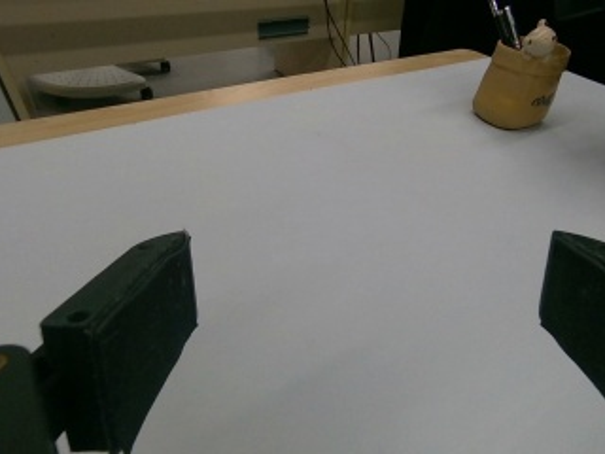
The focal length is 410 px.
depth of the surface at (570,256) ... 3.4 in
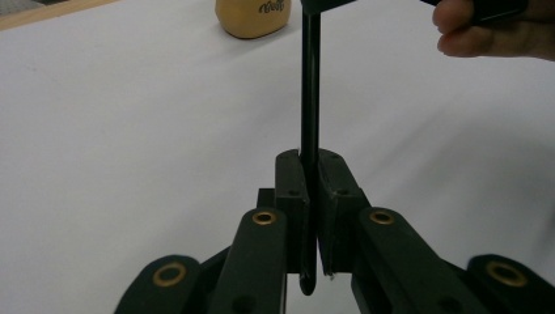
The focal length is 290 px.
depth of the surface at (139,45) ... 11.9 in
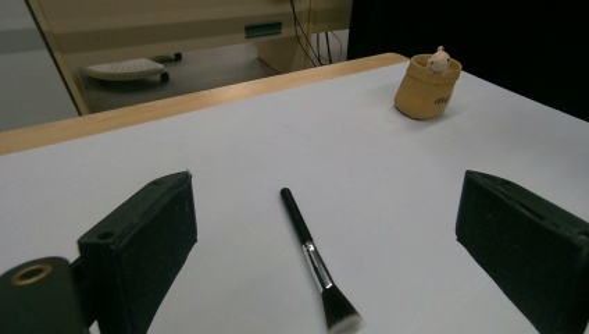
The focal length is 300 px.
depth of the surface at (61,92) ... 47.6 in
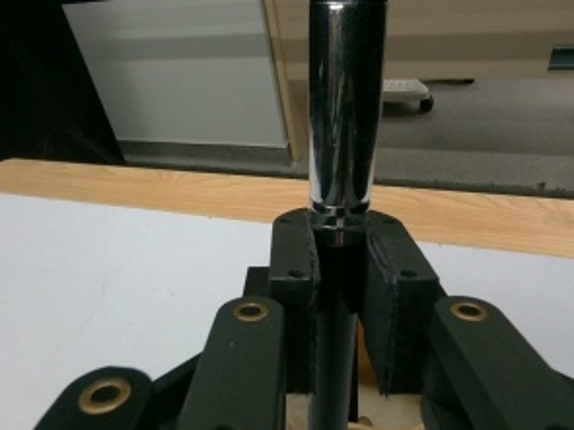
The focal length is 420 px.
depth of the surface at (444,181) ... 55.5 in
